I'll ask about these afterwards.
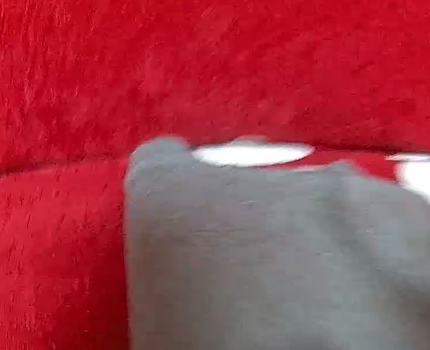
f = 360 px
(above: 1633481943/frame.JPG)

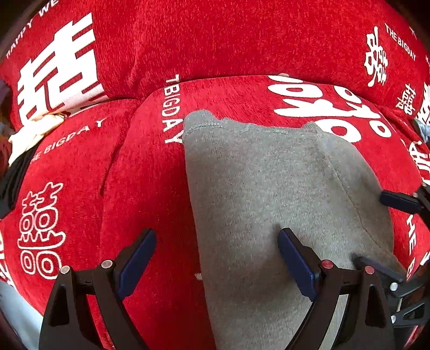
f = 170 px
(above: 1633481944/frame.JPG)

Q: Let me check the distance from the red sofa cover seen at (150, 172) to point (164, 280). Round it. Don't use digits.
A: thirteen centimetres
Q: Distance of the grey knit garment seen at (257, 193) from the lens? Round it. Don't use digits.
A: twelve centimetres
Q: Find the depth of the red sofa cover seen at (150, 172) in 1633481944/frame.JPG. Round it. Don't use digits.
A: nineteen centimetres
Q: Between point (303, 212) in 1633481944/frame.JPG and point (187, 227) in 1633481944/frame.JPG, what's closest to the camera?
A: point (303, 212) in 1633481944/frame.JPG
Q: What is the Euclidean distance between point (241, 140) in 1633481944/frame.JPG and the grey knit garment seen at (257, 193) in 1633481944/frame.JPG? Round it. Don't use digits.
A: six centimetres
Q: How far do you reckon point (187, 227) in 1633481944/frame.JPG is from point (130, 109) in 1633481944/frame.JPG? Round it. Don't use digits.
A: thirty-one centimetres
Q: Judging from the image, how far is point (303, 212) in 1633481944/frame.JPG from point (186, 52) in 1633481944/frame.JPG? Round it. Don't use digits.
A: thirty-three centimetres
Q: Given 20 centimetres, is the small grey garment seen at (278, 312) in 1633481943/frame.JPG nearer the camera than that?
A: yep
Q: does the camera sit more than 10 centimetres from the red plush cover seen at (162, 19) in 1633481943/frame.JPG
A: yep
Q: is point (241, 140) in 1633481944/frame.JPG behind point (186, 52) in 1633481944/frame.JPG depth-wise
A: nope
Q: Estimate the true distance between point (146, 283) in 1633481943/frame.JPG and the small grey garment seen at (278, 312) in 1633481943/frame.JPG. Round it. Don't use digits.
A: seven centimetres
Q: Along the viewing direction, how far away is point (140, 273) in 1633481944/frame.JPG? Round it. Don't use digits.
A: eight centimetres
